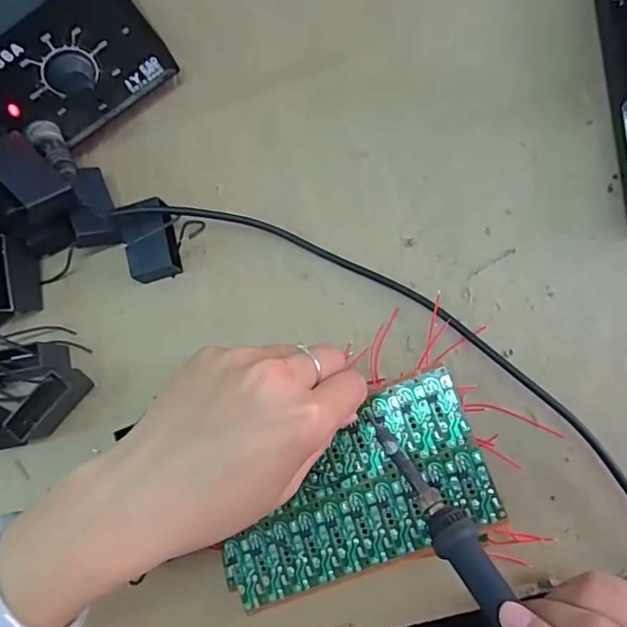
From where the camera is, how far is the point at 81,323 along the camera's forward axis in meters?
0.357

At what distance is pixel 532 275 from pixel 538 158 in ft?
0.240

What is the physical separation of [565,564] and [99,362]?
12.58 inches

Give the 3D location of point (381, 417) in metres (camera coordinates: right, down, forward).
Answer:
(0.039, 0.061, 0.281)

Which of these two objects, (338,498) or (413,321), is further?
(413,321)

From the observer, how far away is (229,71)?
1.212ft

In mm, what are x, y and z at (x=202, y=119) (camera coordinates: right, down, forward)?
(-73, -128, 367)

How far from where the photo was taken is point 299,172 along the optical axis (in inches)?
13.60

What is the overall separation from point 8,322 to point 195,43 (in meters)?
0.233

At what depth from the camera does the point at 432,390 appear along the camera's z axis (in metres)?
0.279

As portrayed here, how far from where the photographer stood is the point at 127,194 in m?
0.367

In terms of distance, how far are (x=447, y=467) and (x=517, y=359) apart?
80mm

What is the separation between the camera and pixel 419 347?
1.012 ft

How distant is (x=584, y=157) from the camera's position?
0.310m

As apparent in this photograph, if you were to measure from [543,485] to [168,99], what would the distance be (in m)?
0.352

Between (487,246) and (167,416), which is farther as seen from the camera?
(487,246)

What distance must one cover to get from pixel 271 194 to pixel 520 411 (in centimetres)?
21.0

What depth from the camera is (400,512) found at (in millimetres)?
269

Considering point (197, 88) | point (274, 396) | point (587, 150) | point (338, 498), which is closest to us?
point (274, 396)

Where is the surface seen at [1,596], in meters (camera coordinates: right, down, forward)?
(-0.123, 0.112, 0.195)

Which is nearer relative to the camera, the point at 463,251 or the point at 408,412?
the point at 408,412

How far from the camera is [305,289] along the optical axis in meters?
0.331

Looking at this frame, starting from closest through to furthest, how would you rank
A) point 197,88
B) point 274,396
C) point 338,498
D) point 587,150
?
point 274,396
point 338,498
point 587,150
point 197,88
